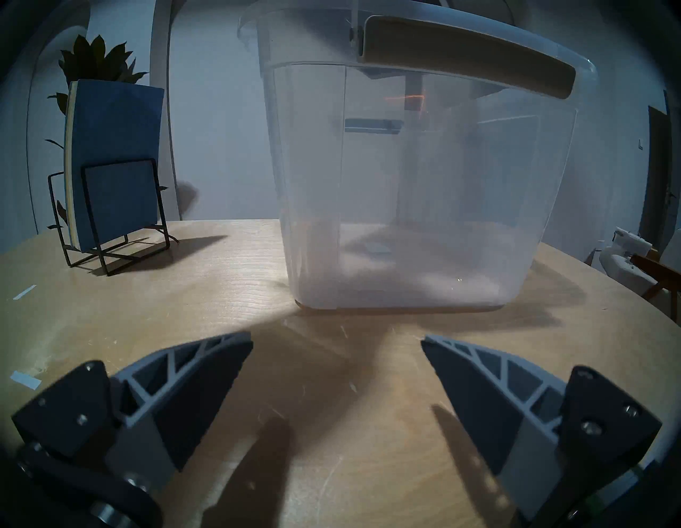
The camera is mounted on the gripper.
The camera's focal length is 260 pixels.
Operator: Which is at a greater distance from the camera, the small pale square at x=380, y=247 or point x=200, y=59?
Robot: point x=200, y=59
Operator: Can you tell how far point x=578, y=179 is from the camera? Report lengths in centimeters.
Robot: roughly 146.2 cm
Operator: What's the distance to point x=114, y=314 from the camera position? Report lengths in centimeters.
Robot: roughly 22.1 cm
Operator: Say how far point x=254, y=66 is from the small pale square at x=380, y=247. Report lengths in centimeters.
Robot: roughly 157.3 cm
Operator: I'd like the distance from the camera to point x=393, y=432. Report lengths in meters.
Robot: roughly 0.127 m
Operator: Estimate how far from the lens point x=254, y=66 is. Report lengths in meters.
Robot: roughly 1.265 m
